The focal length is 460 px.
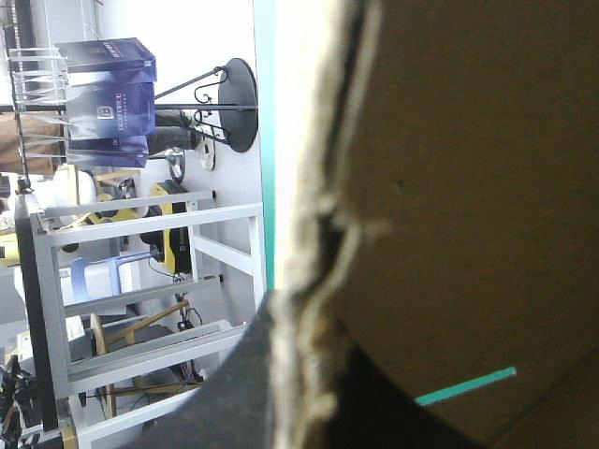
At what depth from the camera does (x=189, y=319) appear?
3526mm

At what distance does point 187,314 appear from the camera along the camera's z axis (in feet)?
11.624

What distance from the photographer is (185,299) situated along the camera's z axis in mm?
3539

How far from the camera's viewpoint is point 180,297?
355.7 cm

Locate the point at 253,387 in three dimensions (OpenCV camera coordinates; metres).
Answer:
(-0.007, 0.030, 0.074)

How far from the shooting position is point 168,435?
6.0cm

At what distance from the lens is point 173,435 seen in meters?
0.060

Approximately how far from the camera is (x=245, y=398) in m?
0.071

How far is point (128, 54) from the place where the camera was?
2.555 metres

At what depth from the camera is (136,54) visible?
101.15 inches
